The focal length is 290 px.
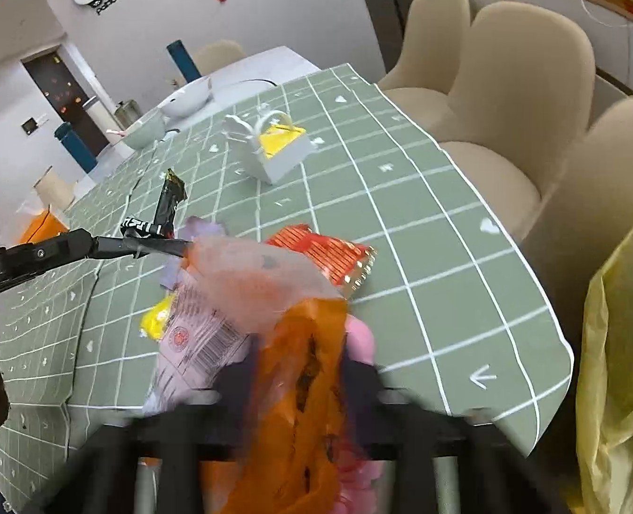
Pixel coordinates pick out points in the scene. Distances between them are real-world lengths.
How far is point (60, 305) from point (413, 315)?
470 millimetres

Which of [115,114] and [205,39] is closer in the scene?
[115,114]

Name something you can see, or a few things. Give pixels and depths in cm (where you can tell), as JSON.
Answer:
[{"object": "yellow wrapper", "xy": [156, 321]}, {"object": "red foil packet", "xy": [323, 255], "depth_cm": 18.1}, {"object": "crinkled orange-and-clear plastic snack bag", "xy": [295, 344]}, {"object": "yellow panel", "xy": [272, 147], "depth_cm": 27.6}, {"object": "yellow-green plastic trash bag", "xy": [620, 377]}]

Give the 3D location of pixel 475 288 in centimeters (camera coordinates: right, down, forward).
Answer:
(10.0, 1.9, 16.2)

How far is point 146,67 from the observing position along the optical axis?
1.355 meters

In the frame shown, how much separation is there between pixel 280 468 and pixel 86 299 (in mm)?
360

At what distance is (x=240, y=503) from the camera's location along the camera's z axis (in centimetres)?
6.6

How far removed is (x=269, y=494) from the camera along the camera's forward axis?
6.8cm

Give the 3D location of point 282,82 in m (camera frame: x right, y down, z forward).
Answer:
(-0.064, -0.362, 0.521)

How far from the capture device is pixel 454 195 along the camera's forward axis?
8.32 inches

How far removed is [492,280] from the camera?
16.1cm

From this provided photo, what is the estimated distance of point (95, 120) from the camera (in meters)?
0.764

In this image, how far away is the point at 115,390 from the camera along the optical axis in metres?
0.193

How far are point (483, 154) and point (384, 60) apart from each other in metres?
1.395

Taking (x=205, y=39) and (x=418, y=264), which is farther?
(x=205, y=39)

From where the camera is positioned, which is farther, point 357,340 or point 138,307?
point 138,307

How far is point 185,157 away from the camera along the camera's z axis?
42.5 centimetres

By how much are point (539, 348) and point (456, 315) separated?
0.059 m
